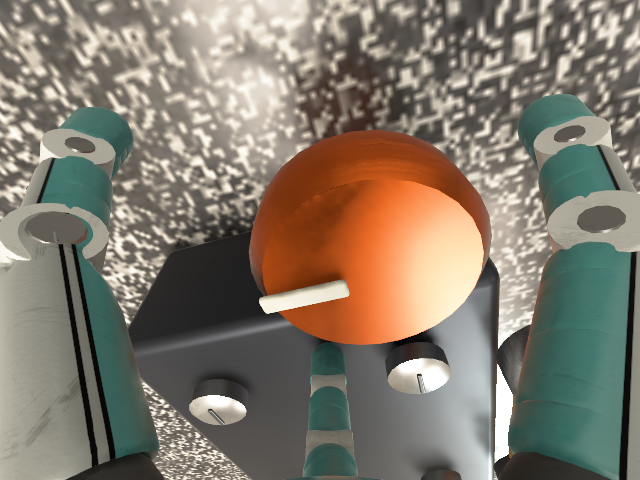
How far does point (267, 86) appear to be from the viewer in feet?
0.67

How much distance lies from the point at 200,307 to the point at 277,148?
0.11m

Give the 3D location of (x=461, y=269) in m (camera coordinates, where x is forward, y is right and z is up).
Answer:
(0.123, 0.051, -0.011)

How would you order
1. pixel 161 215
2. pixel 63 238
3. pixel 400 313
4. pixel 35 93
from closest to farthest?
pixel 63 238 → pixel 400 313 → pixel 35 93 → pixel 161 215

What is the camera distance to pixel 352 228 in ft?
0.37

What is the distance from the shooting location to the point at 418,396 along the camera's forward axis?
0.22 meters

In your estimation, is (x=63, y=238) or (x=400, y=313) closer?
(x=63, y=238)

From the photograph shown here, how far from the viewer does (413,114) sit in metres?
0.21

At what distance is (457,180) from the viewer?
10.8cm

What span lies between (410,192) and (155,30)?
0.17 m

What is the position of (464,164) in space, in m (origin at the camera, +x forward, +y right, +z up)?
(0.234, 0.100, 0.052)

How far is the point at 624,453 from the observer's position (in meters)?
0.04

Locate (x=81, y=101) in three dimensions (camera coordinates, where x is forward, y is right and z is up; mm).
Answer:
(207, -146, 85)

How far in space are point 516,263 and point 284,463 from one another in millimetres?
260

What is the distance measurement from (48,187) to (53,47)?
0.17 metres

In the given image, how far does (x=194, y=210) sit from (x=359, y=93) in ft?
0.47

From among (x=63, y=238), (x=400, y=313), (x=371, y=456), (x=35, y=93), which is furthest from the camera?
(x=371, y=456)

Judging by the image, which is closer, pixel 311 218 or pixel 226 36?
pixel 311 218

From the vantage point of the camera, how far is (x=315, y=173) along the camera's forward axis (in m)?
0.11

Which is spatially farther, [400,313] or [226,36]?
[226,36]

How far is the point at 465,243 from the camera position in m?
0.12

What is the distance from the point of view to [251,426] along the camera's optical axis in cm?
24.7

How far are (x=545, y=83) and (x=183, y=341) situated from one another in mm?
261
